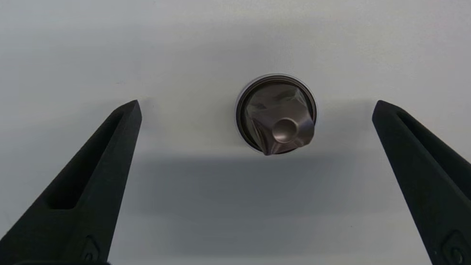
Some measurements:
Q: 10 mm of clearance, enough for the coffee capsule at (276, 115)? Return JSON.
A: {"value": false}
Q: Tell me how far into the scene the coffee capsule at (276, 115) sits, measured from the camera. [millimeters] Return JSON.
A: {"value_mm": 109}
